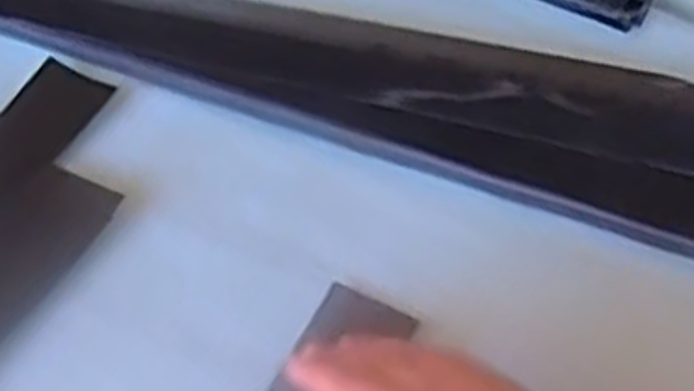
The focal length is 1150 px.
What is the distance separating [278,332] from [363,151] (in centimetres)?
11.6

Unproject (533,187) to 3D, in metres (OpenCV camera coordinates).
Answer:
(0.098, -0.004, 0.617)

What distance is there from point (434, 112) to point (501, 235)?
7.9cm

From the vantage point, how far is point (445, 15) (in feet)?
2.274

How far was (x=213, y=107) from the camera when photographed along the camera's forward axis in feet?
2.093

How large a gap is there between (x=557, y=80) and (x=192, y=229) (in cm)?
22.2

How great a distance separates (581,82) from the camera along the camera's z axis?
65.6 cm

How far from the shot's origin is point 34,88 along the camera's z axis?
2.121ft

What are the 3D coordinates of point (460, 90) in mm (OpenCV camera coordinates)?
(63, -59, 652)

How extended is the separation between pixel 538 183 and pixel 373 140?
91 millimetres

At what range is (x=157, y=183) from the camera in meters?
0.612

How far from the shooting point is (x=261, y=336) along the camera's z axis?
0.567m

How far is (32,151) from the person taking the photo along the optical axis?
2.028 ft

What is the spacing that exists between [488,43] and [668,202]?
14.1cm

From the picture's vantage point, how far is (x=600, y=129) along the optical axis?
25.03 inches

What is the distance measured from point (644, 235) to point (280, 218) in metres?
0.190

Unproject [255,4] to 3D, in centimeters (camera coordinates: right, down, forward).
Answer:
(-5.4, -11.3, 68.4)

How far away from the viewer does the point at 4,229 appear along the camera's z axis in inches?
23.06
